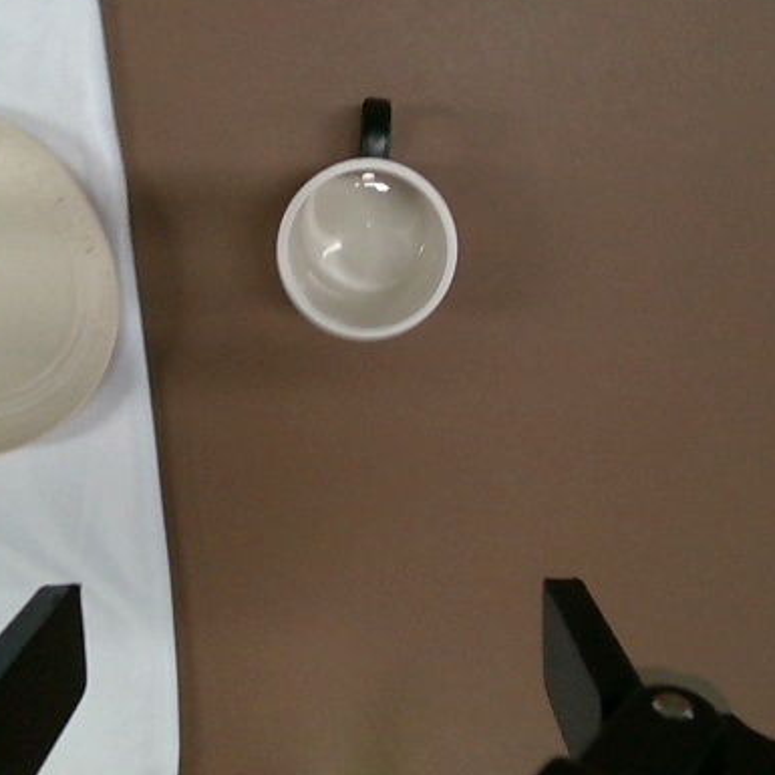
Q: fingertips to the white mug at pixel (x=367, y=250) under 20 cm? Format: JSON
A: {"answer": false}
